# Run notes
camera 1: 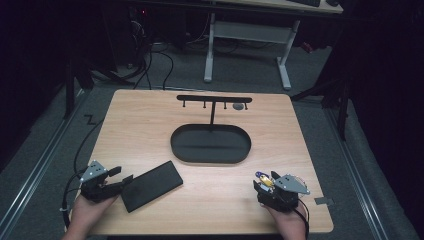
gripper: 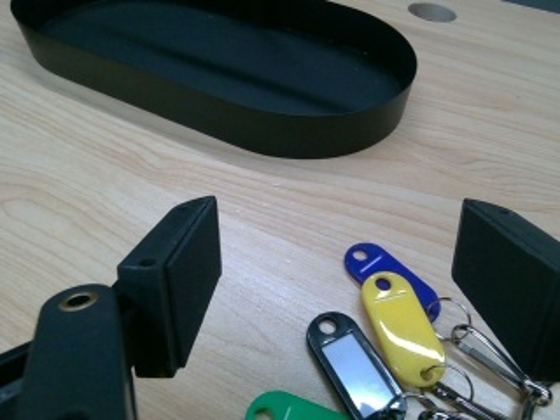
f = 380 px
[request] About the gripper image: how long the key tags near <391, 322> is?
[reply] 4.8 centimeters
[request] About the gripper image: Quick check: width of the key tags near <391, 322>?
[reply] 2.1 centimeters
